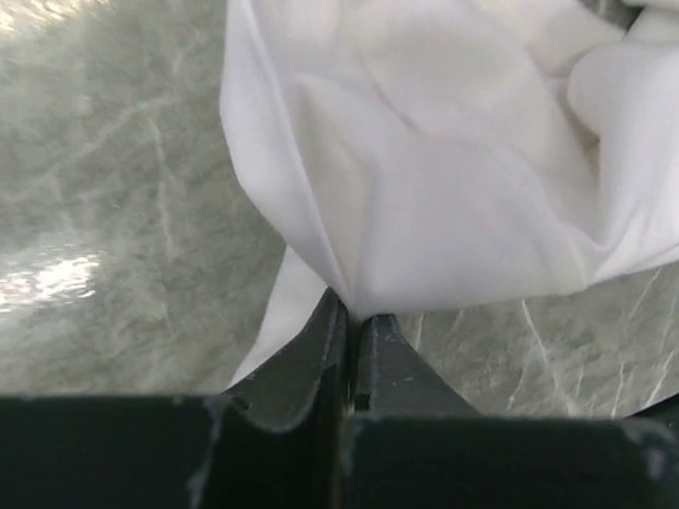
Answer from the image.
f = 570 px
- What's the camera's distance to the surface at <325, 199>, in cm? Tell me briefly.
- Estimated at 17.1 centimetres.
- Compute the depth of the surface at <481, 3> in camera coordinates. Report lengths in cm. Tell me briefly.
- Somewhere near 18.6 centimetres.
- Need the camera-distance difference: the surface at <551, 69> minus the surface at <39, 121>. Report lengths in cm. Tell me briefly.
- The surface at <551, 69> is farther by 2.7 centimetres.
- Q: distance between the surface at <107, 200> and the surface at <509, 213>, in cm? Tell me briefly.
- Looks like 12.8 centimetres.
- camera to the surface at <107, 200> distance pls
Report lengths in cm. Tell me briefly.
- It's 18.2 centimetres away.
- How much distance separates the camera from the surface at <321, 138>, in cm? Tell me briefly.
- The surface at <321, 138> sits about 17.4 centimetres away.
